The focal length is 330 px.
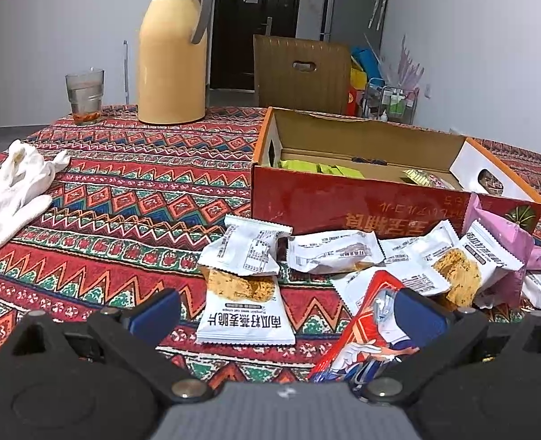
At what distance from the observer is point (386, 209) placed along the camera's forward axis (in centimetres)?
29.2

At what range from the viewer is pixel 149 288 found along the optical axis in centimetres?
24.4

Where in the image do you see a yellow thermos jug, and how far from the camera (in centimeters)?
(172, 48), 52.3 centimeters

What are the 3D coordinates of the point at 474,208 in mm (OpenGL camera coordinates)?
(175, 8, -249)

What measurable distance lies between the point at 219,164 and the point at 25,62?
330.6 cm

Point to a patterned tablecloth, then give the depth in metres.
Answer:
[114, 196], 0.356 metres

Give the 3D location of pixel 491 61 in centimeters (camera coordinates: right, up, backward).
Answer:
(96.7, 69.7, -111.3)

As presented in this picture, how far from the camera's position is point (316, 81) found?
117.9cm

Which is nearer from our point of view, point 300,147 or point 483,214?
point 483,214

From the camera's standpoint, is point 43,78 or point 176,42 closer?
point 176,42

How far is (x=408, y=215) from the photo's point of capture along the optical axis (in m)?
0.294

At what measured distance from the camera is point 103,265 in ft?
0.843

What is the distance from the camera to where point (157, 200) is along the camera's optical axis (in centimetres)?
35.5

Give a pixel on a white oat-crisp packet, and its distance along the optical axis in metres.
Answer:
(244, 312), 0.216 metres

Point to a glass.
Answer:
(85, 95)

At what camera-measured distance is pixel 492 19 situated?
1.049m

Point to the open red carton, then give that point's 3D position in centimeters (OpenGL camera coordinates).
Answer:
(364,201), at (8.4, 1.7, -28.9)

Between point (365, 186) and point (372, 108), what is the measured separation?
2.062 m

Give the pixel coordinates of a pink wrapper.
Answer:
(506, 236)

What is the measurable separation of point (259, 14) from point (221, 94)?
1.342 meters

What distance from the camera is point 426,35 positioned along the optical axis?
1745 mm

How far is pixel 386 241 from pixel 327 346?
132 millimetres

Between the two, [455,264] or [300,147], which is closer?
[455,264]
